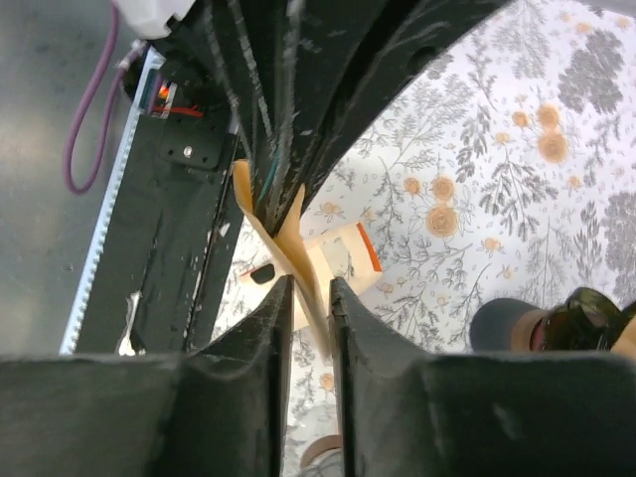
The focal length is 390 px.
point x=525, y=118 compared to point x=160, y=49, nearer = point x=160, y=49
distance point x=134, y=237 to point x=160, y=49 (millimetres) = 204
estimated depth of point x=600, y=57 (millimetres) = 520
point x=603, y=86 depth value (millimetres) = 515
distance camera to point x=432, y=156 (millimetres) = 484
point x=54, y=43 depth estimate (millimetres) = 459
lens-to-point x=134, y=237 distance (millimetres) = 439
